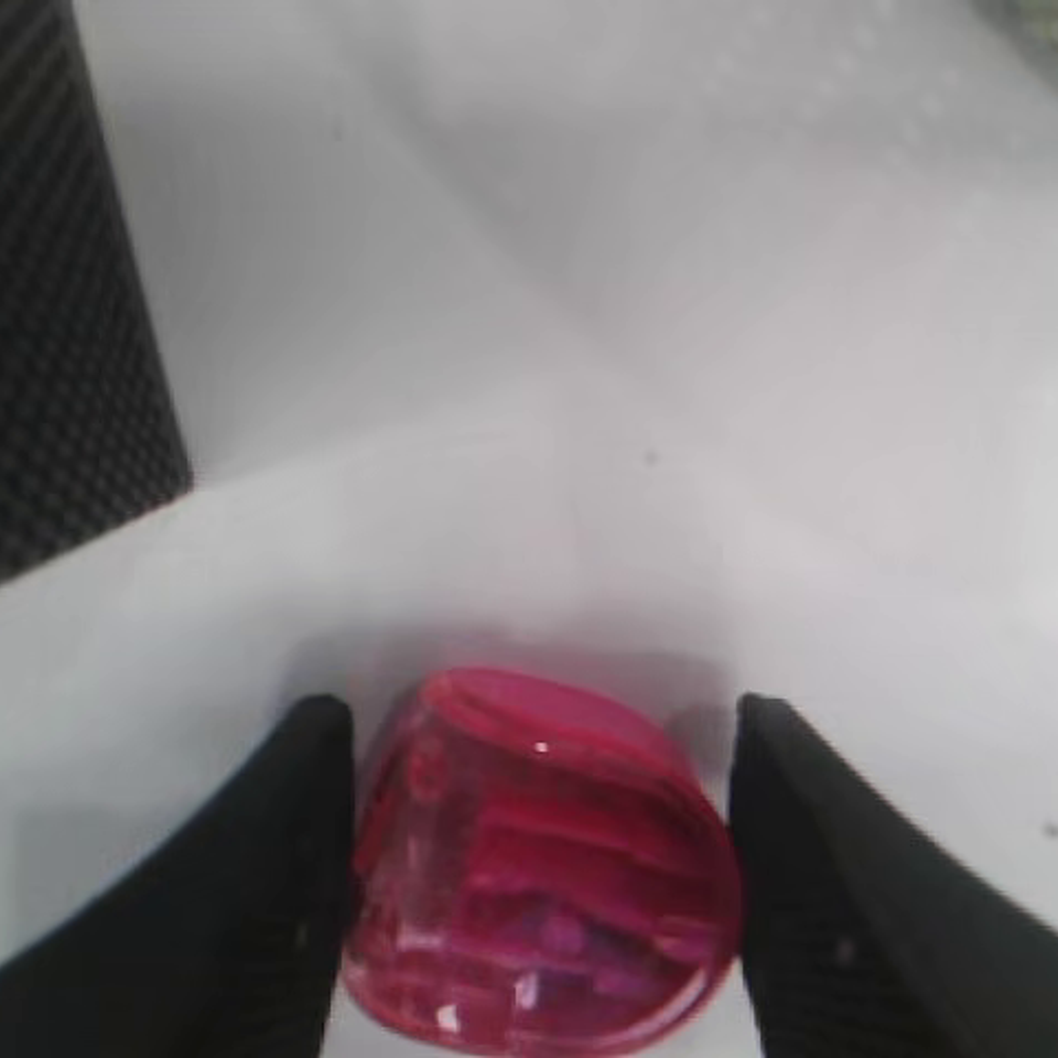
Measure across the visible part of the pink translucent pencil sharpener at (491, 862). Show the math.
Physical size ≈ 3.8 cm
Opposite edges: (357, 843), (739, 898)
Size in the image = √((739 - 357)² + (898 - 843)²) = 386 px
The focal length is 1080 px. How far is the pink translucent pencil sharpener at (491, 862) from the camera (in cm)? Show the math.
Depth = focal length × physical size / size in the image = 1080 × 3.8 / 386 = 10.6 cm
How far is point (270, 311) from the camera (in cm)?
11.6
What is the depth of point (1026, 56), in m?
0.121
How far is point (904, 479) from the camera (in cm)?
12.5
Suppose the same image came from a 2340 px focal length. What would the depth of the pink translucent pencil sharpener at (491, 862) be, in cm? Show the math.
Depth = focal length × physical size / size in the image = 2340 × 3.8 / 386 = 23.0 cm
